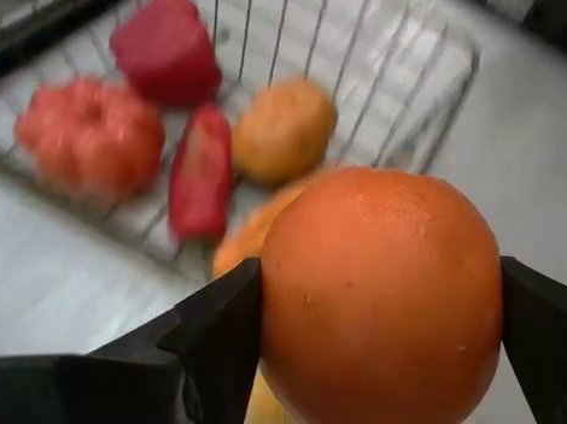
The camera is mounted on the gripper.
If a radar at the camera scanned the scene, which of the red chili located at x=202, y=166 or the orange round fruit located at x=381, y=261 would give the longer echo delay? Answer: The red chili
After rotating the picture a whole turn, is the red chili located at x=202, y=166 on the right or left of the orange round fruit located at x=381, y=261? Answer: Left
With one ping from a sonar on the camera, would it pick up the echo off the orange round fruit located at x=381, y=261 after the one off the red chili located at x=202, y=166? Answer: No
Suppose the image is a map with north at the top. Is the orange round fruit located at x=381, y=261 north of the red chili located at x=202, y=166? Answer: No
